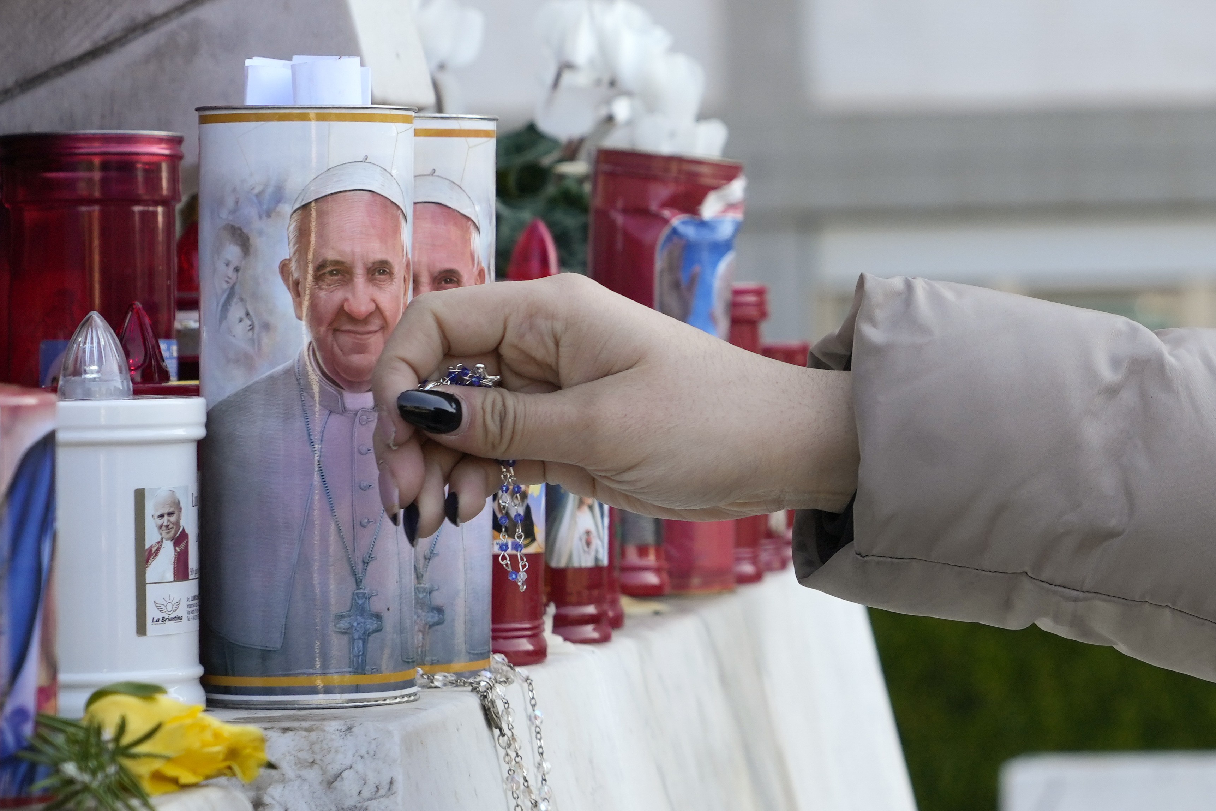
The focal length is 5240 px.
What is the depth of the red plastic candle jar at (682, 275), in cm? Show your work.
Edge pixels: (669, 154), (655, 595)
Actual size: about 17.8 cm
Size in the image = sqrt((669 - 655)^2 + (595 - 154)^2) = 441 px
Depth = focal length * actual size / size in the image = 5240 * 17.8 / 441 = 211.5 cm
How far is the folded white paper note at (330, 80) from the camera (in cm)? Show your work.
Edge pixels: (291, 79), (369, 81)
Actual size: about 2.7 cm
Size in the image = sqrt((369 - 291)^2 + (81 - 79)^2) = 78 px
Depth = focal length * actual size / size in the image = 5240 * 2.7 / 78 = 181.4 cm
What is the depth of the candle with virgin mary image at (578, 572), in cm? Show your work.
Edge pixels: (575, 494), (578, 642)
Actual size: about 5.6 cm
Size in the image = sqrt((578 - 575)^2 + (642 - 494)^2) = 148 px
Depth = focal length * actual size / size in the image = 5240 * 5.6 / 148 = 198.3 cm
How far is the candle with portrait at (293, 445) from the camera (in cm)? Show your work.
Edge pixels: (304, 106), (311, 709)
Actual size: about 20.8 cm
Size in the image = sqrt((311 - 304)^2 + (709 - 106)^2) = 603 px
Depth = focal length * actual size / size in the image = 5240 * 20.8 / 603 = 180.7 cm
